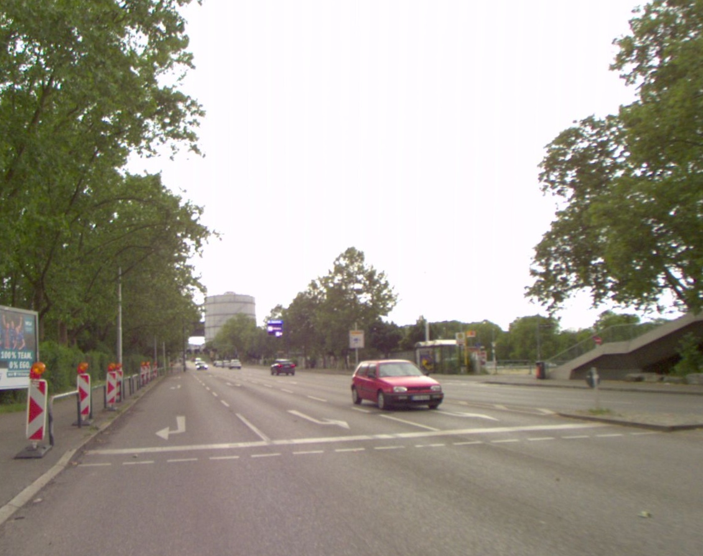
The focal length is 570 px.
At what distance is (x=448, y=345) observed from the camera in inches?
1867

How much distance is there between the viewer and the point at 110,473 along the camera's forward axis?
8.06 metres

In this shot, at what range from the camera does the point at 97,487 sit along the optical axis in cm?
715

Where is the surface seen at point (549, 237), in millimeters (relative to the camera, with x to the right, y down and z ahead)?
(12171, -2255, 39979)

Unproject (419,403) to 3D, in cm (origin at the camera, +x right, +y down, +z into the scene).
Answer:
(183, 369, 1661)

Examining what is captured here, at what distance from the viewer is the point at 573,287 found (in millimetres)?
41180

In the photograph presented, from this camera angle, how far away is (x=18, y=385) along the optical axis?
17129 millimetres

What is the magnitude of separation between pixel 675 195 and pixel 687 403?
873 centimetres

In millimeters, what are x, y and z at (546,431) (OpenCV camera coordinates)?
(3937, 3274, 12356)

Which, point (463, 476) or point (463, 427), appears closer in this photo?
point (463, 476)

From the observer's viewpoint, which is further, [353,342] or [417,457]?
[353,342]

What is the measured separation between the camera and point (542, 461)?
357 inches

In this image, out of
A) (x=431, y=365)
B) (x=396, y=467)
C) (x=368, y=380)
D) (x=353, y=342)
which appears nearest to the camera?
(x=396, y=467)

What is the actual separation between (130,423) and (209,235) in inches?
818

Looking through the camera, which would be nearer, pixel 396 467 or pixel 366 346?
pixel 396 467

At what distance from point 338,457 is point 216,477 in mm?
2411

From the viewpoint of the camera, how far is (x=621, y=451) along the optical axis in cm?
993

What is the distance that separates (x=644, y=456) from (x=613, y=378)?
25.5 metres

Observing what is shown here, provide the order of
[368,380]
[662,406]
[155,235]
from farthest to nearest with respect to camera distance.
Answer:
1. [155,235]
2. [662,406]
3. [368,380]

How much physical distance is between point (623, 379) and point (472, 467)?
27.4 metres

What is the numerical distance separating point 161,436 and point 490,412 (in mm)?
9097

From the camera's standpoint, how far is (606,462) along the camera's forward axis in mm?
8941

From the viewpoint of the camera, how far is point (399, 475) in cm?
798
